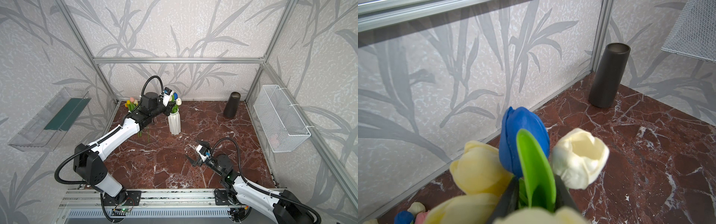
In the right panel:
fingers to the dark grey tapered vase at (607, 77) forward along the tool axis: 37.0 cm
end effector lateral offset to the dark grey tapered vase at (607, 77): right 25.1 cm
